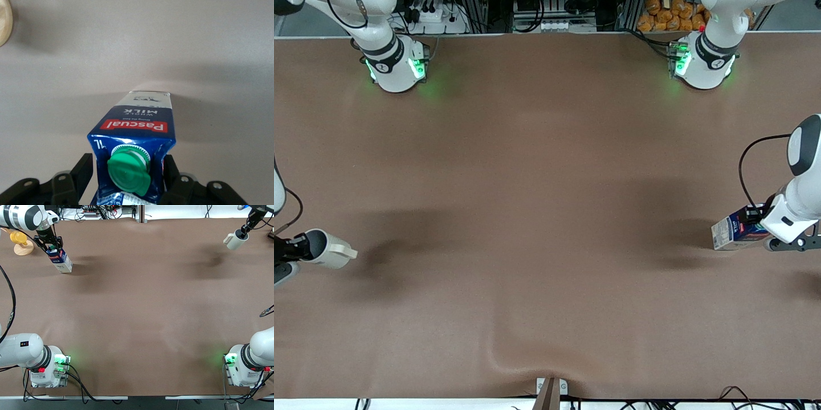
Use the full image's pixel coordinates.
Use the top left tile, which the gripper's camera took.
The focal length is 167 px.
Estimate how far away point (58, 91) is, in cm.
33.0
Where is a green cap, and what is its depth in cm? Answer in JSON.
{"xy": [128, 171], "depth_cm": 12.5}
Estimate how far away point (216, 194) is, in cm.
9.4
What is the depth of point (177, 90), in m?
0.301
